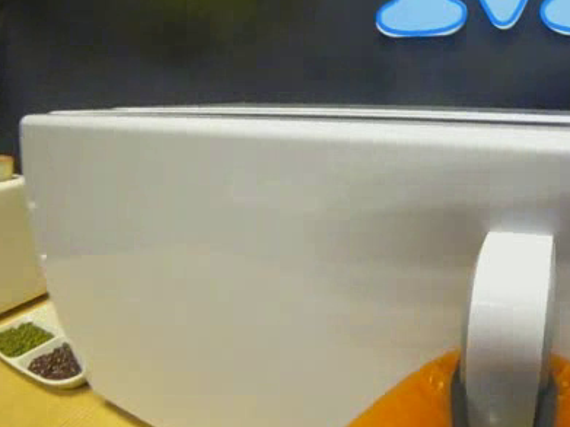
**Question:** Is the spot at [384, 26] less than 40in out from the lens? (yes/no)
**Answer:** Yes

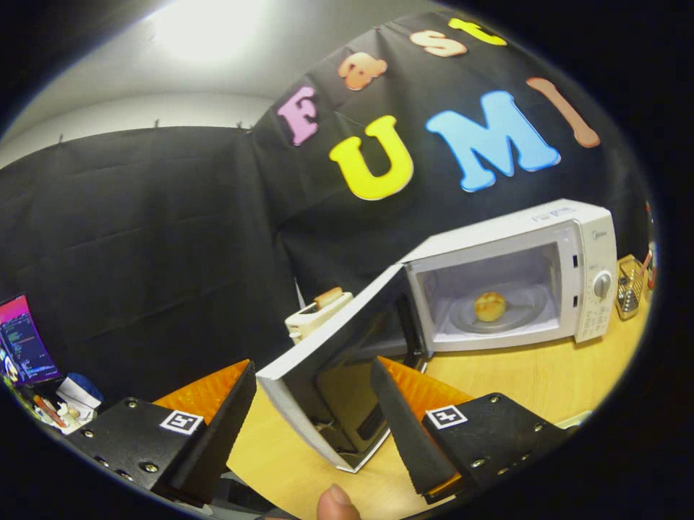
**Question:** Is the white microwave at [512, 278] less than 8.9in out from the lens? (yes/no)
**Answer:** No

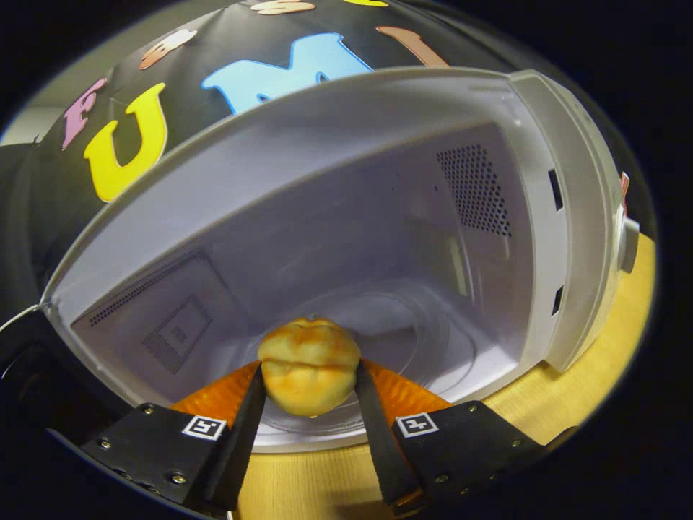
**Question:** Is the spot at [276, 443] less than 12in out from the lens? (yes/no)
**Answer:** Yes

